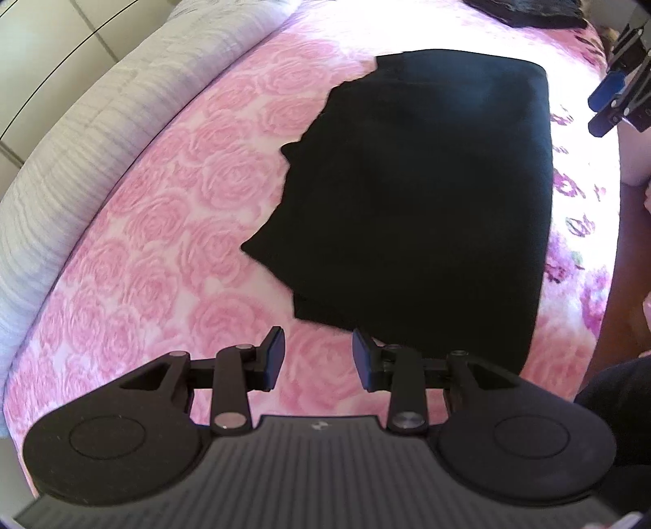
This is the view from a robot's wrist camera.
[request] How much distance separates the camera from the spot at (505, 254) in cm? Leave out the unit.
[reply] 25.1
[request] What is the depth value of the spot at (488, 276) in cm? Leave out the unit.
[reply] 25.2
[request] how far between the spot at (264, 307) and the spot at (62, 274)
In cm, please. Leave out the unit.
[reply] 49.6
